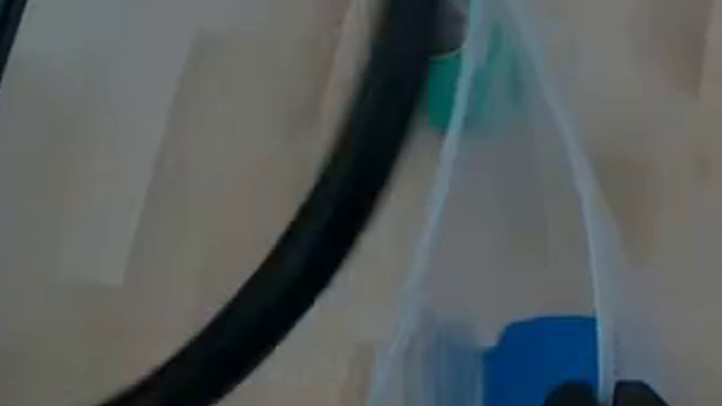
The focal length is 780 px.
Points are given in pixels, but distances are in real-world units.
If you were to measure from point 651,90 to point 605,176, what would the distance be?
0.139ft

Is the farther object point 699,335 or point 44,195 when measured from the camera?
point 44,195

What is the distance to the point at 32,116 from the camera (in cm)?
45.9

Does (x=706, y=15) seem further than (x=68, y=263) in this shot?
No

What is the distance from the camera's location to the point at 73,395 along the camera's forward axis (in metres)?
0.38

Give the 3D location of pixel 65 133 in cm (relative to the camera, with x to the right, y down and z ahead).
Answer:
(-14.9, -3.4, 44.4)

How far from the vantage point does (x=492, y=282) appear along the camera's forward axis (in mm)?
317

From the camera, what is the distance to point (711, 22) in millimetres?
314

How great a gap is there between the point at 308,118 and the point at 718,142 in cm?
18.8

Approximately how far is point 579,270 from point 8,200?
0.30 metres

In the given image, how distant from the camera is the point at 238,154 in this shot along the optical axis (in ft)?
1.29

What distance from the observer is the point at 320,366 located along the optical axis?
0.34m

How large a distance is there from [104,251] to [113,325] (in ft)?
0.13

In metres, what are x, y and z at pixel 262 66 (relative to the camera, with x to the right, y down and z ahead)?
(-0.045, -0.066, 0.407)

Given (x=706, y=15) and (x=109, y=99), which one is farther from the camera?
(x=109, y=99)

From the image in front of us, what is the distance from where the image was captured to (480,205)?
1.089ft

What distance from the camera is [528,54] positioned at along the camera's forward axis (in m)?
0.34
